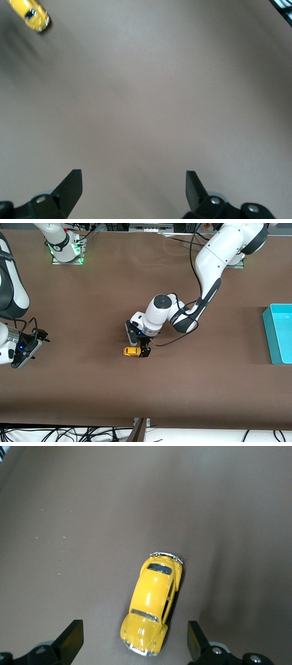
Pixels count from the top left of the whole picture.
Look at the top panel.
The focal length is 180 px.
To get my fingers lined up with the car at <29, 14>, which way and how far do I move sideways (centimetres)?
left: 22.4 centimetres

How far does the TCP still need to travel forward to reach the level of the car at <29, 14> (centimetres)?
about 21.9 centimetres

